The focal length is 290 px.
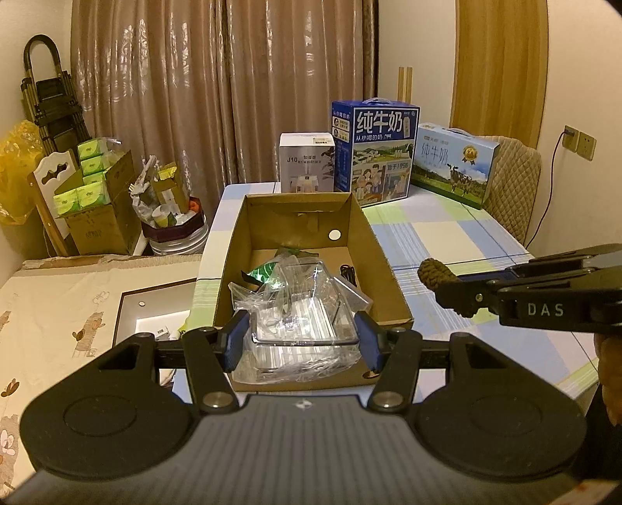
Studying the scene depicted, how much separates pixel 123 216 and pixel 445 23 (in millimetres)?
1489

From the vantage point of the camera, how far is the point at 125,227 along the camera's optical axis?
109.9 cm

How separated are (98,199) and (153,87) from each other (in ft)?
2.908

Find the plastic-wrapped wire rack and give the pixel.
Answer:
(299, 311)

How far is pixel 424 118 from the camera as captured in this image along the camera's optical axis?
1.030 meters

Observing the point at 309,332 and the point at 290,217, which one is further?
the point at 290,217

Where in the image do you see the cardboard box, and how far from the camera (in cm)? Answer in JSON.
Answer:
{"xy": [299, 243], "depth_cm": 61.5}

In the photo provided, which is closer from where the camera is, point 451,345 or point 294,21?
point 451,345

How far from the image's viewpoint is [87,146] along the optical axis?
1.068 metres

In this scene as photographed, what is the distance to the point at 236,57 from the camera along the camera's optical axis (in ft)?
4.324

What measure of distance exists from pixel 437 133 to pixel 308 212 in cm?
53.3

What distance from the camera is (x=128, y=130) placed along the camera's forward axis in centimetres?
146.5

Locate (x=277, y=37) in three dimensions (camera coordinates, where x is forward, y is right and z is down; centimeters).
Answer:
(130.1, -14.2, -115.5)

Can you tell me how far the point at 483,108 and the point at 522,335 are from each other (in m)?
0.826

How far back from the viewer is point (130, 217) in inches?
45.96

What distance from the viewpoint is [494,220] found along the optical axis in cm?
73.2

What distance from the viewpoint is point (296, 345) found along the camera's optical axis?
0.466 ft

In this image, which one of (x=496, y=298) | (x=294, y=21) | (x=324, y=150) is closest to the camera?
(x=496, y=298)

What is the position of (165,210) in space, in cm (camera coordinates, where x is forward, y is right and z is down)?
(114.2, -59.5, -15.2)
